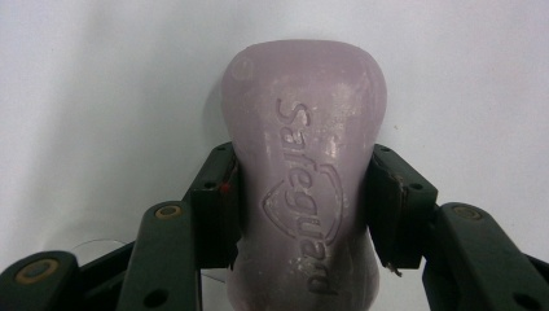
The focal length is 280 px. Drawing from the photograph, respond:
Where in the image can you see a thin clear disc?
[97, 250]

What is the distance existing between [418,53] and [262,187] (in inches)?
3.14

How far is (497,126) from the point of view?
0.110 m

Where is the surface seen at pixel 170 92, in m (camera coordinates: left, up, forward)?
(0.040, 0.024, 0.107)

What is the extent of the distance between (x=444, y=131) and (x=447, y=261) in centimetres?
6.3

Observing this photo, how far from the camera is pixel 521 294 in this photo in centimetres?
4.7

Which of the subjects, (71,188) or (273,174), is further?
(71,188)

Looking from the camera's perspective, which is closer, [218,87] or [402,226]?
[402,226]

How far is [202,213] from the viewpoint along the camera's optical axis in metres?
0.073

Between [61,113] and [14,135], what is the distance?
20 mm

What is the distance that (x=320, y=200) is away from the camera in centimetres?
7.9

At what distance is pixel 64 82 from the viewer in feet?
0.347

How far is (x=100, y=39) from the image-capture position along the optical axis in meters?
0.104

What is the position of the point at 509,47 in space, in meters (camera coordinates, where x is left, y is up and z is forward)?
(-0.090, 0.041, 0.107)

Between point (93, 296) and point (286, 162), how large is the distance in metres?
0.054

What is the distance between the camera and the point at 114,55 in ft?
0.344

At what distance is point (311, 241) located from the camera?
0.079 meters
